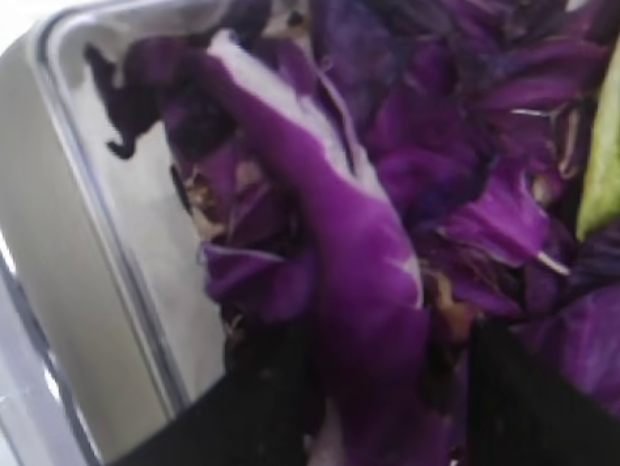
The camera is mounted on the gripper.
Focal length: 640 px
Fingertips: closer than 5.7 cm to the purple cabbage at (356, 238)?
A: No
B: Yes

B

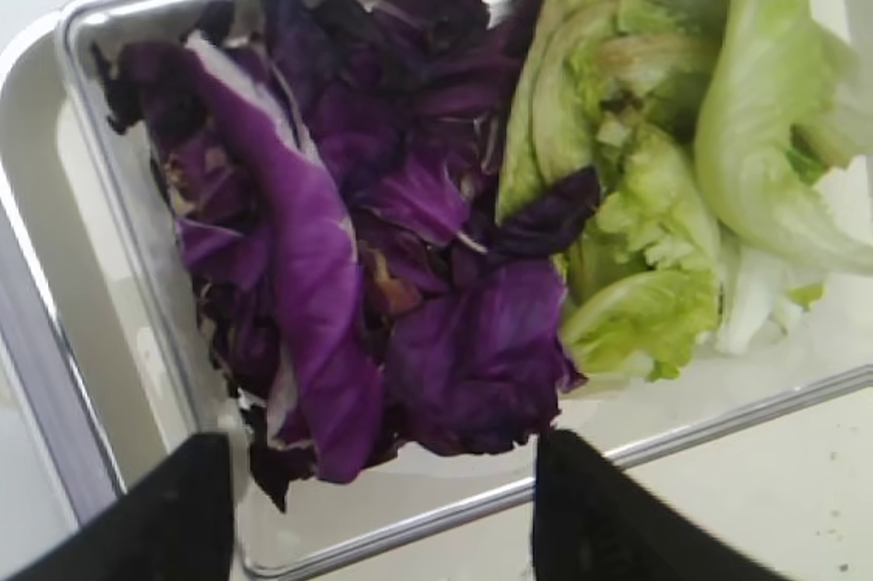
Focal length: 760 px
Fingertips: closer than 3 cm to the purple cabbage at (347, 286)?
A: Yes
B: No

B

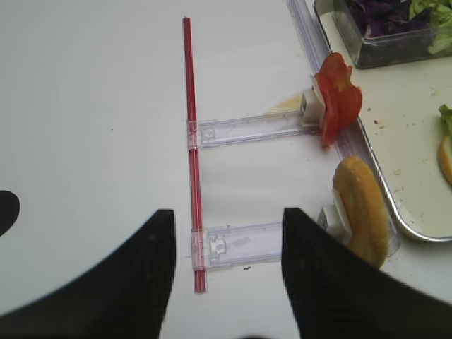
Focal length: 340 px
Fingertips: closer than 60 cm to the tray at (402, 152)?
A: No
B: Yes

B

